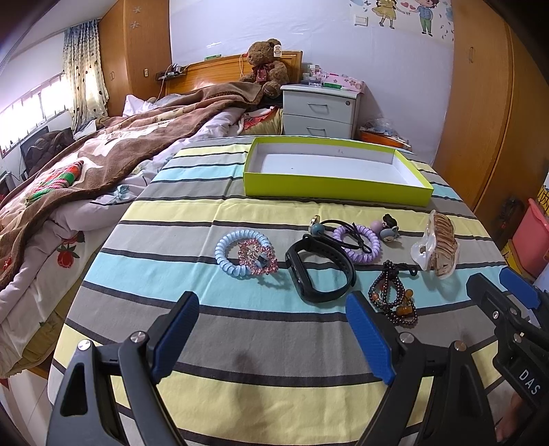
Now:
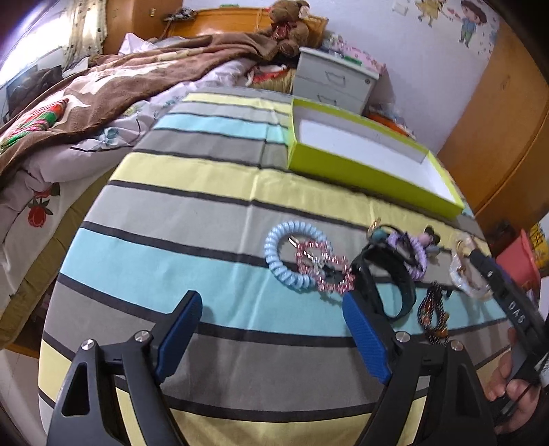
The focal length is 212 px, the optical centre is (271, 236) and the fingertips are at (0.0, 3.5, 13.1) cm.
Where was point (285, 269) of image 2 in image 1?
[227, 263]
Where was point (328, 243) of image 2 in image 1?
[267, 242]
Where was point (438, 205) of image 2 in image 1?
[403, 195]
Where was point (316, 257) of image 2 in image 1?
[251, 253]
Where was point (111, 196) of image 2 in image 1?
[120, 231]
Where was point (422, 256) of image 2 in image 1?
[374, 241]
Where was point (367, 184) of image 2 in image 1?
[320, 193]
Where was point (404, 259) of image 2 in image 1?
[348, 245]
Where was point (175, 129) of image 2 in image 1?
[166, 180]
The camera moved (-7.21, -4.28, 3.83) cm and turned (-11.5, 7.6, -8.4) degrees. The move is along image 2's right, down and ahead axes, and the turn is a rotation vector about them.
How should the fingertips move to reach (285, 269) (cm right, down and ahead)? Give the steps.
Same point in image 1: (227, 263)
Lens distortion: small
Without the rotation = (227, 263) rotated by (11.5, -7.6, 8.4) degrees = (196, 211)
Parallax in x = 196 − 285 = -89 px
Pixels from centre = 196 − 271 = -75 px
Depth = (focal length × move right − pixels from centre × move ahead) ÷ parallax = (212 × (-7.21) − (-75) × 3.83) ÷ (-89) = (-1528.52 − (-287.25)) ÷ (-89) = -1241.27 ÷ (-89) = 13.9 cm
Right of the camera = (x − centre x) × depth ÷ focal length = (285 − 271) × 13.9 ÷ 212 = 0.9 cm
Down from the camera = (y − centre y) × depth ÷ focal length = (269 − 236) × 13.9 ÷ 212 = 2.2 cm
Offset = (right, down, depth) − fingertips = (0.9, 2.2, 13.9) − (0.0, 3.5, 13.1) = (0.9, -1.3, 0.8) cm
Between the fingers? maybe
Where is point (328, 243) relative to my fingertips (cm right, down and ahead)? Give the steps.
Same point in image 1: (267, 242)
Lens distortion: small
Without the rotation = (267, 242) rotated by (11.5, -7.6, 8.4) degrees = (241, 196)
Parallax in x = 241 − 328 = -87 px
Pixels from centre = 241 − 271 = -30 px
Depth = (focal length × move right − pixels from centre × move ahead) ÷ parallax = (212 × (-7.21) − (-30) × 3.83) ÷ (-87) = (-1528.52 − (-114.9)) ÷ (-87) = -1413.62 ÷ (-87) = 16.2 cm
Right of the camera = (x − centre x) × depth ÷ focal length = (328 − 271) × 16.2 ÷ 212 = 4.4 cm
Down from the camera = (y − centre y) × depth ÷ focal length = (243 − 236) × 16.2 ÷ 212 = 0.5 cm
Offset = (right, down, depth) − fingertips = (4.4, 0.5, 16.2) − (0.0, 3.5, 13.1) = (4.4, -3.0, 3.1) cm
Between the fingers? no
